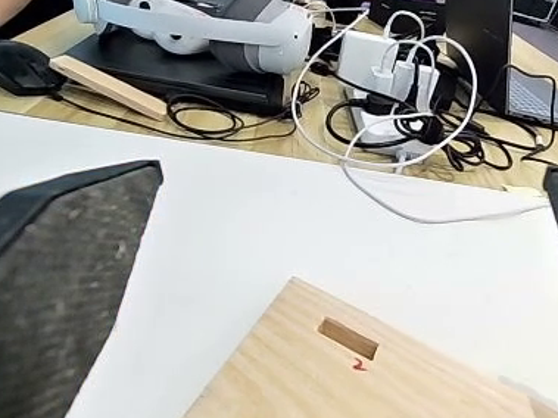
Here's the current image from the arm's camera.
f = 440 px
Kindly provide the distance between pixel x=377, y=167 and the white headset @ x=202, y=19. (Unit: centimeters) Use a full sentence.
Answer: distance from pixel x=377, y=167 to the white headset @ x=202, y=19 is roughly 26.9 cm
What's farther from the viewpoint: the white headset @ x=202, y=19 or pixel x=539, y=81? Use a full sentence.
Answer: For the white headset @ x=202, y=19 versus pixel x=539, y=81, the deeper object is pixel x=539, y=81.
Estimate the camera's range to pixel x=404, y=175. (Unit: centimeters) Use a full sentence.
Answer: The depth of pixel x=404, y=175 is 50.2 cm.
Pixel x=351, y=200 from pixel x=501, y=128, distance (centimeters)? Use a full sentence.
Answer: The distance from pixel x=351, y=200 to pixel x=501, y=128 is 39.0 cm.
